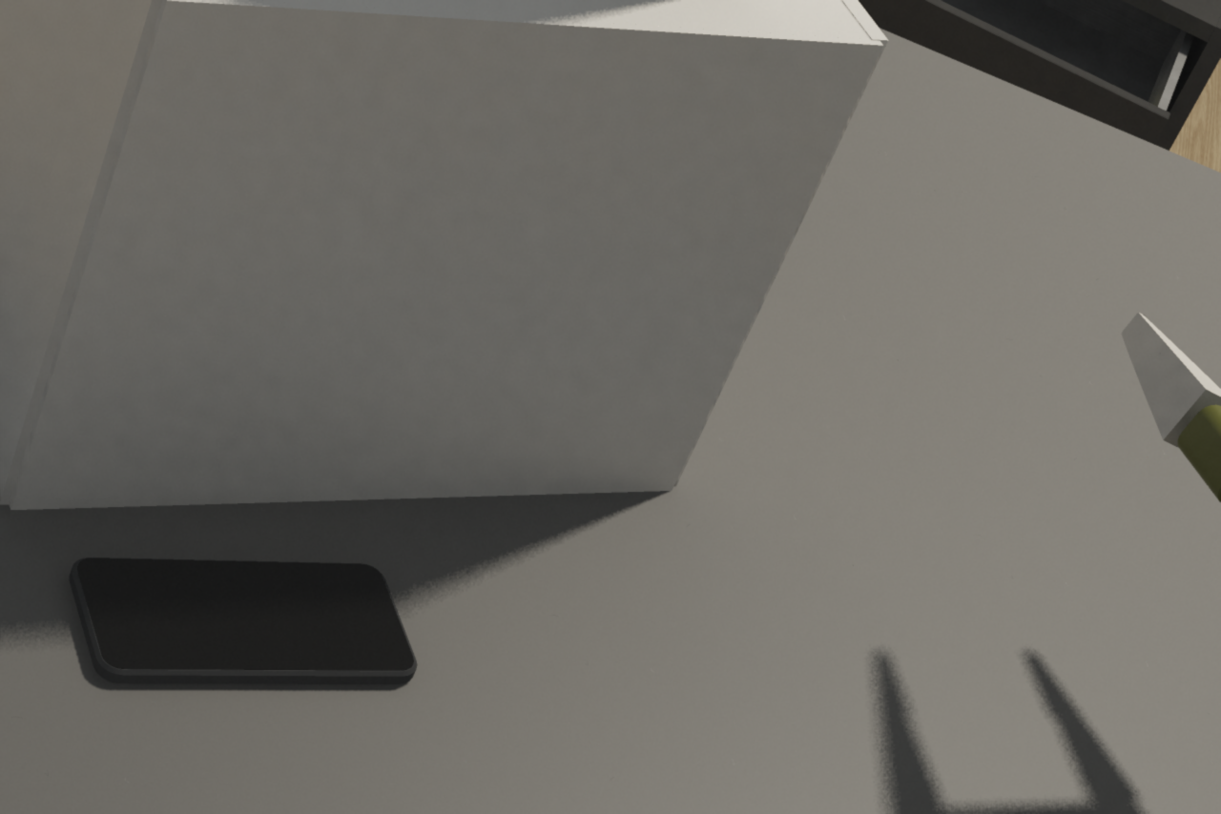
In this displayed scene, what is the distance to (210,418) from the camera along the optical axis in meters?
1.33

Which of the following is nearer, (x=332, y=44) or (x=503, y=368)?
(x=332, y=44)

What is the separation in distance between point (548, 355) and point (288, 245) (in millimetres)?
161

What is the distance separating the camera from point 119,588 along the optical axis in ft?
4.24

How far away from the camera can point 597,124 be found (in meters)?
1.30

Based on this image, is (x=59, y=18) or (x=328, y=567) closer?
(x=59, y=18)

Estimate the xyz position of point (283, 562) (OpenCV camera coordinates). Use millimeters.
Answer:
(-144, 69, 1341)

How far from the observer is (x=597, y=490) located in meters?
1.47

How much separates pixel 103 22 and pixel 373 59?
0.11 m

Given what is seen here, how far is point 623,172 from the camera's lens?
52.28 inches

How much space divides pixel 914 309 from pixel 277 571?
1.642 feet

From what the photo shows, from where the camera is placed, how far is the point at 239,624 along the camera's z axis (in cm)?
130.0

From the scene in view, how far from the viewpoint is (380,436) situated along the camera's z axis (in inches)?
54.37

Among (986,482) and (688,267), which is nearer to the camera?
(688,267)

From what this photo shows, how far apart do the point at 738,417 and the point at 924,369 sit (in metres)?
0.14

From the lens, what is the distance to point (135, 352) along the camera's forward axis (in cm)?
128.4

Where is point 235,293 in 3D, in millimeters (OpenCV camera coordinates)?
(-159, -48, 1284)

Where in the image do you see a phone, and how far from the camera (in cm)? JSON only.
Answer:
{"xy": [239, 622], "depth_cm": 130.1}
